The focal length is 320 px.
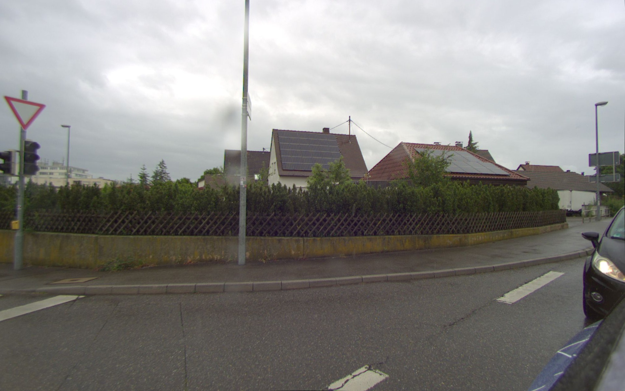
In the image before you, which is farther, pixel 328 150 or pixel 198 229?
pixel 328 150

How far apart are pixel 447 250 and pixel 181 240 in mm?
6889

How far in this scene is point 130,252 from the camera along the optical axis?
7.66 metres

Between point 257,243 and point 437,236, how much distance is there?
16.3 feet

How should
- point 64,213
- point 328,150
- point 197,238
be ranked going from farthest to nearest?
1. point 328,150
2. point 64,213
3. point 197,238

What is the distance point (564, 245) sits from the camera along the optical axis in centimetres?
920

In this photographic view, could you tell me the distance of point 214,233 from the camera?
804cm

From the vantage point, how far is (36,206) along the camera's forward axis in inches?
344

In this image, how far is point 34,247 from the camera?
846 cm

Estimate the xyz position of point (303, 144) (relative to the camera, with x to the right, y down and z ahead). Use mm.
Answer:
(-524, -4669, 33000)

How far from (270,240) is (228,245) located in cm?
102

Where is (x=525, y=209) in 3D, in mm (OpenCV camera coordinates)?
(8417, 650, 12495)

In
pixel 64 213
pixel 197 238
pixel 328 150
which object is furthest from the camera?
pixel 328 150

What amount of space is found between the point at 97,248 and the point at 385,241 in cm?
711

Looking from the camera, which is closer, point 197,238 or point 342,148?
point 197,238

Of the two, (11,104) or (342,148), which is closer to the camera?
(11,104)

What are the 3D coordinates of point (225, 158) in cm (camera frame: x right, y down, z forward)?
(-1329, -517, 5174)

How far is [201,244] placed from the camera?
305 inches

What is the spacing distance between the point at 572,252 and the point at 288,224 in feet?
23.6

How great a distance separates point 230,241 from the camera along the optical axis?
7771 millimetres

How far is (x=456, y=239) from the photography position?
913 cm

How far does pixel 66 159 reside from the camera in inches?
1111

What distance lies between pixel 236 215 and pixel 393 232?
14.1 feet
